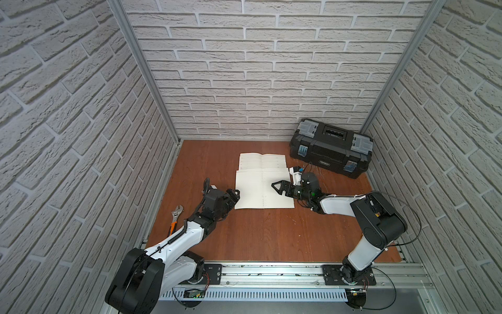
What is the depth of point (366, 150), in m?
0.940
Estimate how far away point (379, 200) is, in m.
0.519
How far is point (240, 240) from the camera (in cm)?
85.2
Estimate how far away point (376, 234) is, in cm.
47.1
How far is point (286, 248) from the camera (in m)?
0.822
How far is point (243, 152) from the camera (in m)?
1.171
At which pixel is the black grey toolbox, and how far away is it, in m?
(343, 152), 0.957 m
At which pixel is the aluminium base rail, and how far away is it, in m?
(314, 272), 0.771 m
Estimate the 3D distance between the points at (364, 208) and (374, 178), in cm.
71.9
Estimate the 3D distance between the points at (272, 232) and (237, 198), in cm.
24.0
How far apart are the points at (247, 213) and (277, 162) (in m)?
0.342
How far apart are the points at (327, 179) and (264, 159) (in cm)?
37.7
